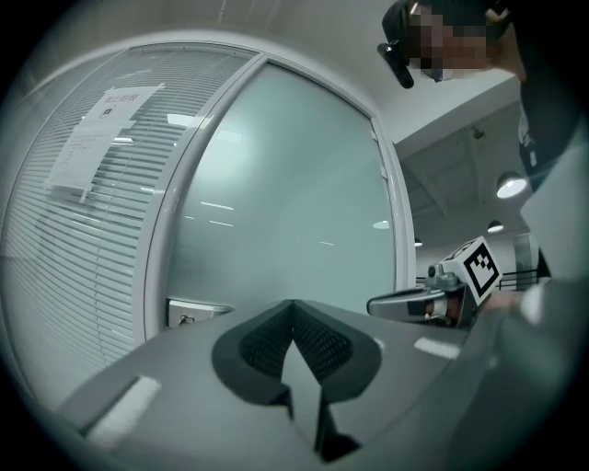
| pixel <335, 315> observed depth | 6.8 cm. |
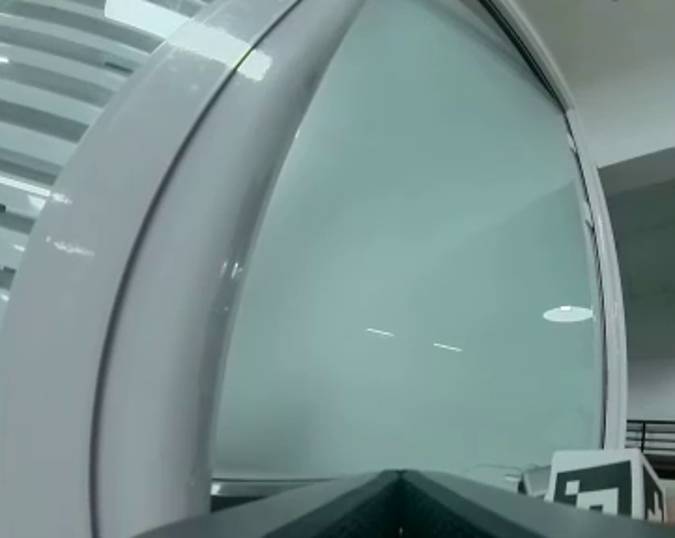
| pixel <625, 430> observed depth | 41.5 cm. |
